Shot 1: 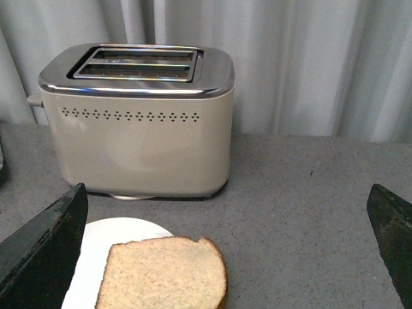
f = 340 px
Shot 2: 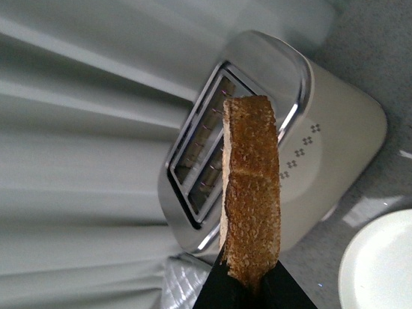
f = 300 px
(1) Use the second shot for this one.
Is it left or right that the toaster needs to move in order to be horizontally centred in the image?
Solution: Left.
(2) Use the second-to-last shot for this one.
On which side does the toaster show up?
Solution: Left.
